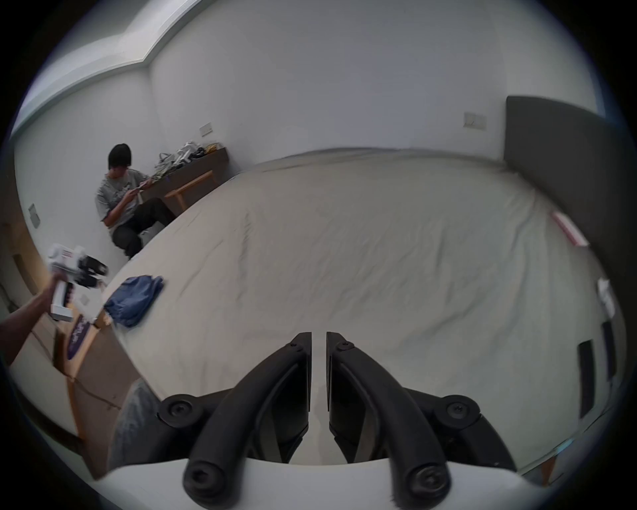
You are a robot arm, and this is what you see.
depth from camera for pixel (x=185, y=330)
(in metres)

0.30 metres

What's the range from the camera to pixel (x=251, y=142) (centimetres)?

133 centimetres

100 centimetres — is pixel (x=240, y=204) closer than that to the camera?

Yes

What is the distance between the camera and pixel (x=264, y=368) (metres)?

0.07 metres

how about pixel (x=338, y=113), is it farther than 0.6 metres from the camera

Yes

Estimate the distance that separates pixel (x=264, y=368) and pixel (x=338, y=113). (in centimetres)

139 centimetres

